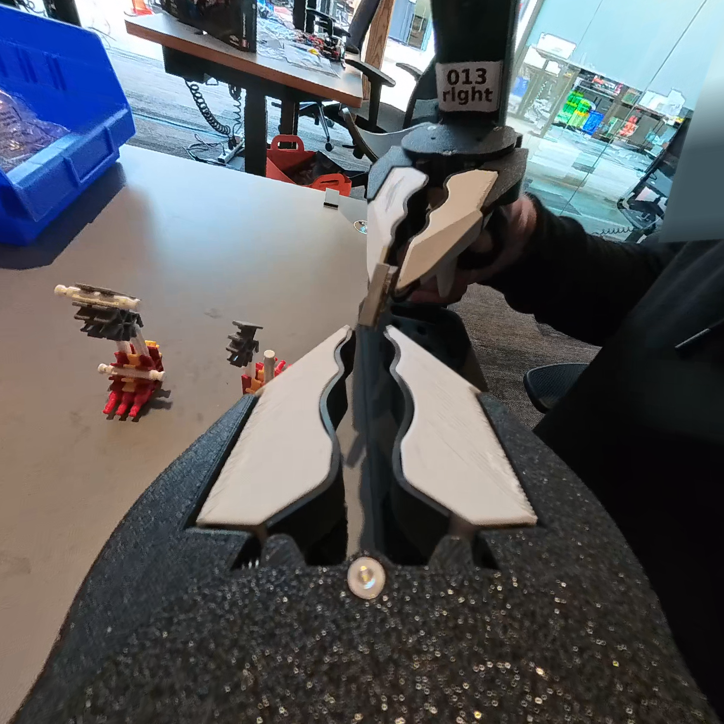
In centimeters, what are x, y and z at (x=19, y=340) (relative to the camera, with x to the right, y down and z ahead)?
(-20.9, -1.3, 21.1)

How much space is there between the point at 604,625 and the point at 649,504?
0.205m

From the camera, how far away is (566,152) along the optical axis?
3.669 m

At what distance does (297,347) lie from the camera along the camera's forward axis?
0.852 ft

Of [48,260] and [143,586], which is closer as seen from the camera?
[143,586]

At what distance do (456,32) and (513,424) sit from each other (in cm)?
22.1

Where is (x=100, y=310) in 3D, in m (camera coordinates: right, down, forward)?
(-0.121, -0.024, 0.158)

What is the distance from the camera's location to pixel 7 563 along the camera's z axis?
0.143 m

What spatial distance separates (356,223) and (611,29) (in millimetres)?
3979

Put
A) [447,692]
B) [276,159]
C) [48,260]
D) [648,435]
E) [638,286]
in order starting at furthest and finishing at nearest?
[276,159] > [638,286] > [48,260] > [648,435] > [447,692]

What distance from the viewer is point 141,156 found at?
399 millimetres

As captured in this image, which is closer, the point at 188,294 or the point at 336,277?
the point at 188,294

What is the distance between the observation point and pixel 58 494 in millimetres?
163

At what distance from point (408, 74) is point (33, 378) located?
7.917 feet

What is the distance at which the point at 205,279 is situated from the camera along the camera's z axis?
0.286 m

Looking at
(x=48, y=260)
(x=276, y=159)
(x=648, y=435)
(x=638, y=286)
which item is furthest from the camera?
(x=276, y=159)

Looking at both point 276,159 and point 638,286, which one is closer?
point 638,286

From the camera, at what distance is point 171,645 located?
4.5 centimetres

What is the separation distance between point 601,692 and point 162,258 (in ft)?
1.135

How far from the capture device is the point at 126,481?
0.173 m

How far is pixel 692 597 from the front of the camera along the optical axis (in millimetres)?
164

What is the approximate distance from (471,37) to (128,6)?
554.1 centimetres

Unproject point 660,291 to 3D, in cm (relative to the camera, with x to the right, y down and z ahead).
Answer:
(23.1, -5.4, 25.0)
